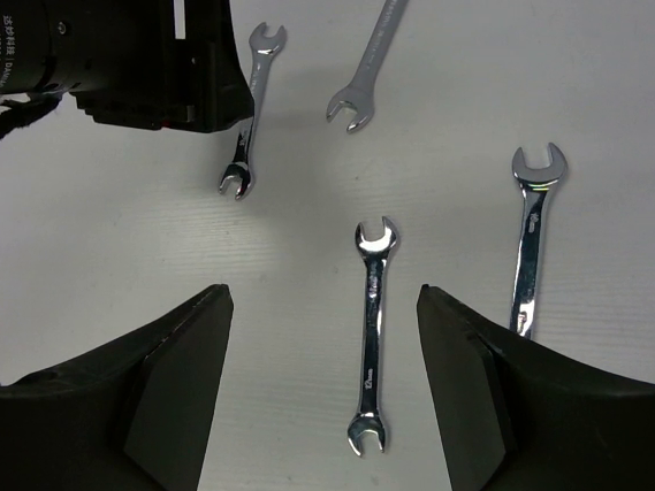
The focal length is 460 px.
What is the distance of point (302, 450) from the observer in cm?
28.5

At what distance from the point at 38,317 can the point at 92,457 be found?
36.3 cm

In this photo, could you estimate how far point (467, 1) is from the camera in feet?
1.084

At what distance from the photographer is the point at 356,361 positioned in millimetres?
290

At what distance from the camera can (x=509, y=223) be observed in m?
0.285

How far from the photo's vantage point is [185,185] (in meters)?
0.358

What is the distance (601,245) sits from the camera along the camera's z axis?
268 millimetres

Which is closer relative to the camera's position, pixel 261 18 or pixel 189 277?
pixel 189 277

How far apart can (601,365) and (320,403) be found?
6.46 inches

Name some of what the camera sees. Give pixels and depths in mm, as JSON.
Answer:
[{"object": "small wrench", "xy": [372, 327], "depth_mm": 290}]

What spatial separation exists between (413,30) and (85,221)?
0.307 meters

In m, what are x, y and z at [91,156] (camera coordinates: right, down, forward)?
(-0.208, -0.078, 0.393)

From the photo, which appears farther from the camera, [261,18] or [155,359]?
[261,18]

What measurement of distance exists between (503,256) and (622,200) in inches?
3.01

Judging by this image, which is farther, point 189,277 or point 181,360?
point 189,277

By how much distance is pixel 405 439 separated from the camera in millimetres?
271

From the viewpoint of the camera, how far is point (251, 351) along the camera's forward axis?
1.017 ft

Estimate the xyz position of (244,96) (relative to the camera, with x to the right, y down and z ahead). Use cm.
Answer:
(-5.6, -10.2, 30.4)
